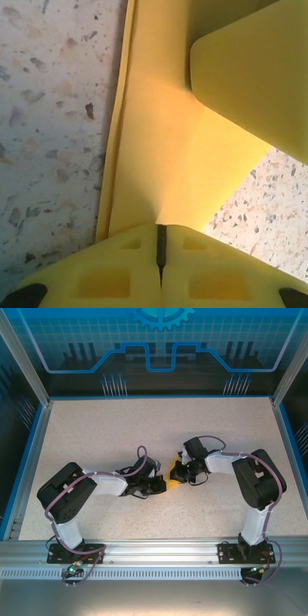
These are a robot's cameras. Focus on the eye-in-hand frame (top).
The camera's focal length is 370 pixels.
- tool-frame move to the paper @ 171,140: 0 inches to the right, 1 inch up and 1 inch forward.
